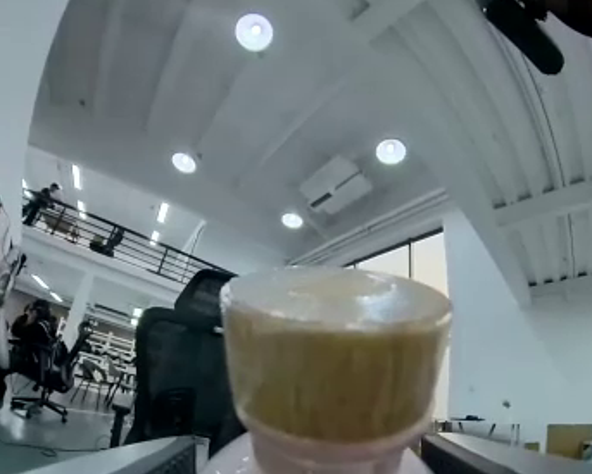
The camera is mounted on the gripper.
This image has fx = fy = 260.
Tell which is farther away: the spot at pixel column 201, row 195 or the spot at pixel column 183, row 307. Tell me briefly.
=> The spot at pixel column 201, row 195, by depth.
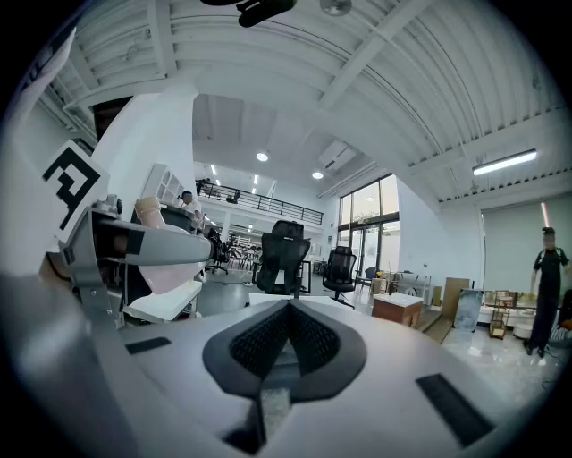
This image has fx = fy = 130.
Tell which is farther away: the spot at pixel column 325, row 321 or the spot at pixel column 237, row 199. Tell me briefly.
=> The spot at pixel column 237, row 199, by depth.
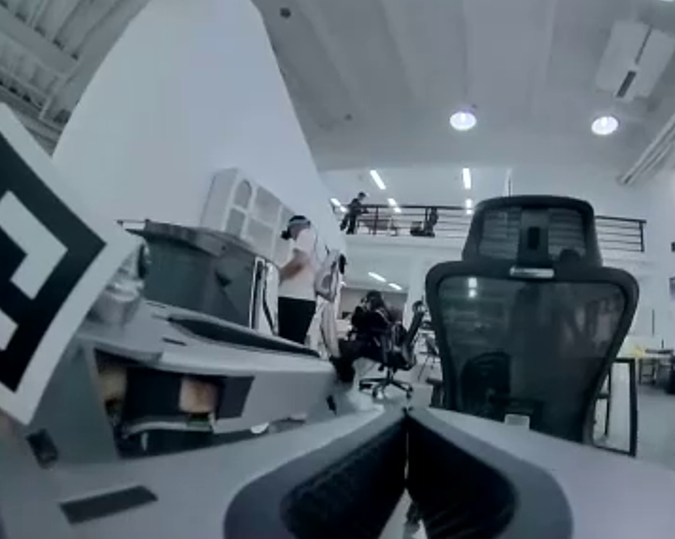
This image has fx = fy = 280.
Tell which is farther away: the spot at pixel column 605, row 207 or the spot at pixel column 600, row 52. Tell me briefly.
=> The spot at pixel column 605, row 207, by depth.
